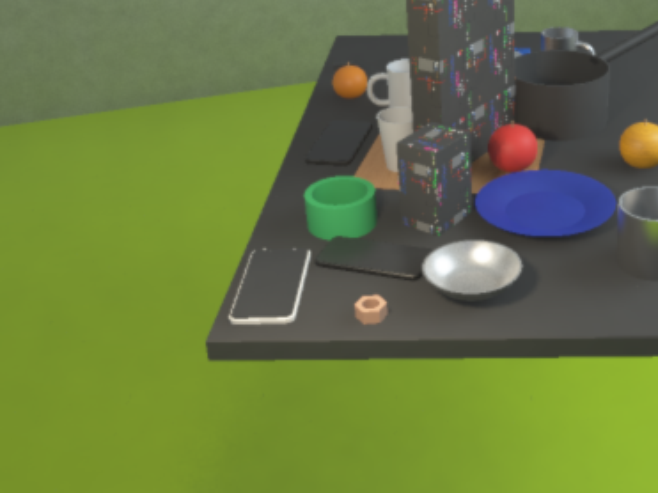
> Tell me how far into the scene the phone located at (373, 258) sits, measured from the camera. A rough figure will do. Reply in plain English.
Depth: 126 cm.
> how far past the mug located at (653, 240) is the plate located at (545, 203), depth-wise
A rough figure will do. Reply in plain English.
I'd say 21 cm.
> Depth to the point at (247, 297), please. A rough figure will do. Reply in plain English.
Close to 121 cm.
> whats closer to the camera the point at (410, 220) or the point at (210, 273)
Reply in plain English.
It looks like the point at (410, 220) is nearer.
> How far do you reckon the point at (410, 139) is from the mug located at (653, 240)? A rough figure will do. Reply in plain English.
Straight line: 34 cm.
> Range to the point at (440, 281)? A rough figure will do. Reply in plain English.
The point at (440, 281) sits about 120 cm away.
